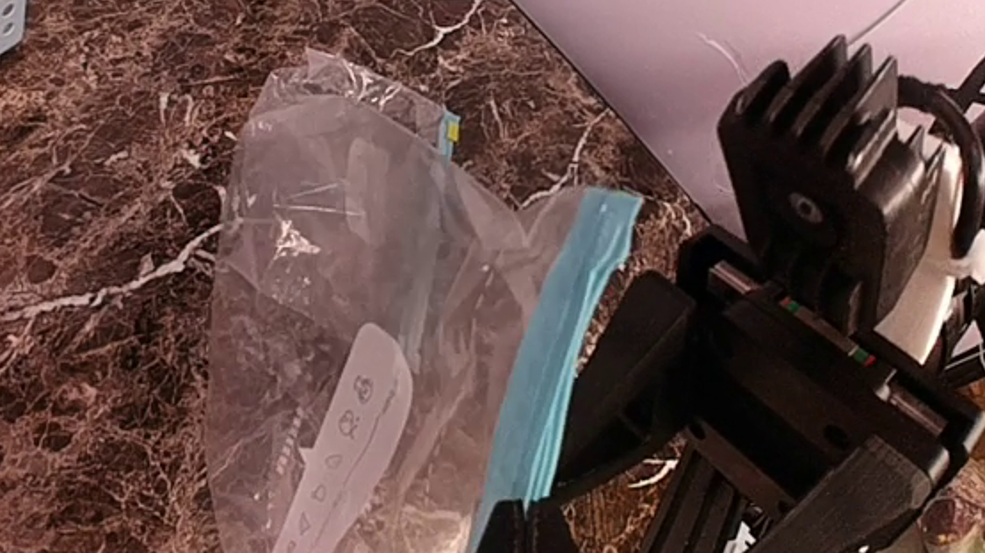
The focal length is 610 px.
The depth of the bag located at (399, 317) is thirty-five centimetres.
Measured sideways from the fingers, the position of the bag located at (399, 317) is seven centimetres to the left.
